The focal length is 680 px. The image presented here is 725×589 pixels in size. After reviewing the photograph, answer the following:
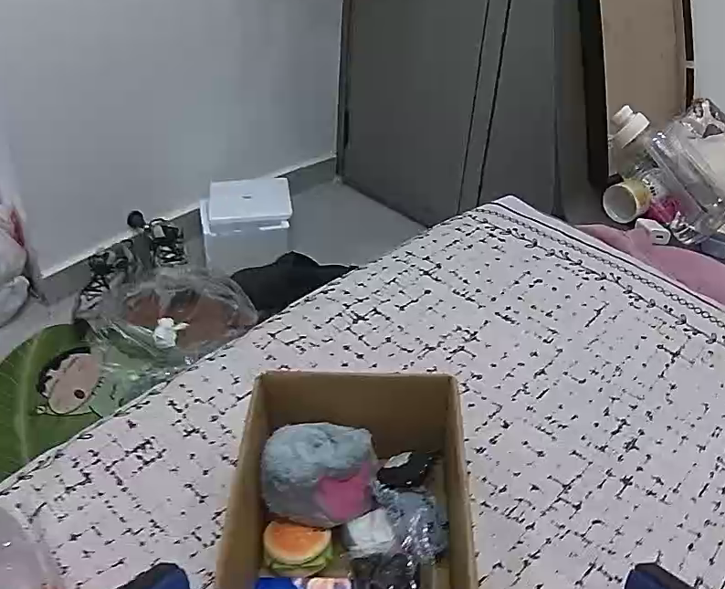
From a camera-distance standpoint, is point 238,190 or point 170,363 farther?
point 238,190

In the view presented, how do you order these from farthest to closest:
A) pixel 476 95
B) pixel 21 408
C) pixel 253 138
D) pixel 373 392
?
pixel 253 138
pixel 476 95
pixel 21 408
pixel 373 392

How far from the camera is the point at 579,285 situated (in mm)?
766

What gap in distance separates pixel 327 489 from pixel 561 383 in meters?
0.289

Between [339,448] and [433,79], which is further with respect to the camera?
[433,79]

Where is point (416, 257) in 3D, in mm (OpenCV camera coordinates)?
(63, -44, 801)

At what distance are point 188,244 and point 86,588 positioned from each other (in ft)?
3.895

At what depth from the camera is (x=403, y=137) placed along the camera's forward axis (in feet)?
5.792

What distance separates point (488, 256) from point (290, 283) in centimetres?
71.9

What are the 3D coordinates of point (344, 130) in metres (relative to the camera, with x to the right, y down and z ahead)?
(-0.055, -0.476, 1.926)

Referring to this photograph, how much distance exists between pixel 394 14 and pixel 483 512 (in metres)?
1.416

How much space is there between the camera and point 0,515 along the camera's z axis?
316 mm

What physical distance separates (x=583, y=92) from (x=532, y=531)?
69.2 centimetres

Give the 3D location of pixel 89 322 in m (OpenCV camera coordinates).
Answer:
(-0.550, 0.042, 1.296)

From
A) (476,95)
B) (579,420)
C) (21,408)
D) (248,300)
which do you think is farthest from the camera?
(476,95)

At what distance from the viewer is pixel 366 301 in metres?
0.733

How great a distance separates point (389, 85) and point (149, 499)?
4.667 ft

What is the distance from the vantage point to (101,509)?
510 mm

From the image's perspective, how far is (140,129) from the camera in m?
1.511

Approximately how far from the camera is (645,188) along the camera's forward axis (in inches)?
38.71

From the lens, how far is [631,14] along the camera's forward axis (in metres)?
0.971

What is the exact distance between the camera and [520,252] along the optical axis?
2.676 feet
